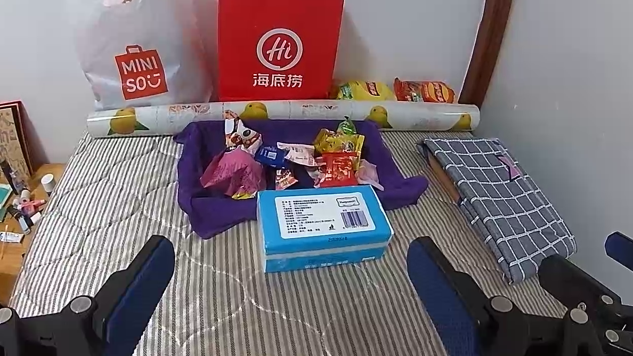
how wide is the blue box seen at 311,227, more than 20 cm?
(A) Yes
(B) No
B
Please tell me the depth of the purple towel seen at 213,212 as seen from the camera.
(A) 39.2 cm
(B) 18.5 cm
A
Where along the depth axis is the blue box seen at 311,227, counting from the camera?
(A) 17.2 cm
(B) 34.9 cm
B
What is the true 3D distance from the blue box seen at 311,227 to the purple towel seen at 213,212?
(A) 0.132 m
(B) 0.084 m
A
